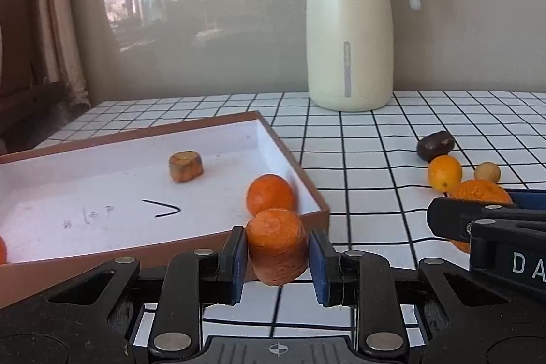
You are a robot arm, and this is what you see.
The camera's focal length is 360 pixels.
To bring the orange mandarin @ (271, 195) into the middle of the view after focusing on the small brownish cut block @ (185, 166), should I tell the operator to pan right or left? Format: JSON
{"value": "right"}
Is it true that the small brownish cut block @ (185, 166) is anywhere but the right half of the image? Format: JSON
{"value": "yes"}
